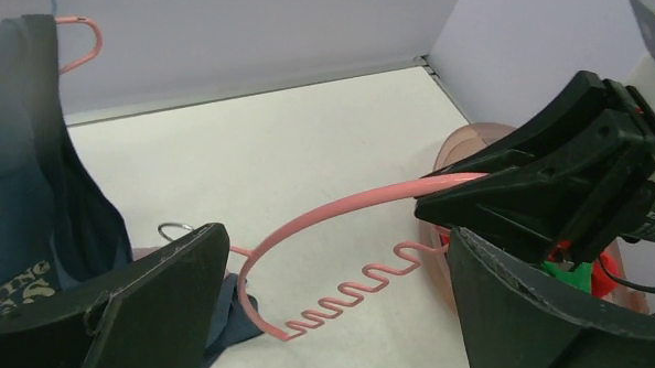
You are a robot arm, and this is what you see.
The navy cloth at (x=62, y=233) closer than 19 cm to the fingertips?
No
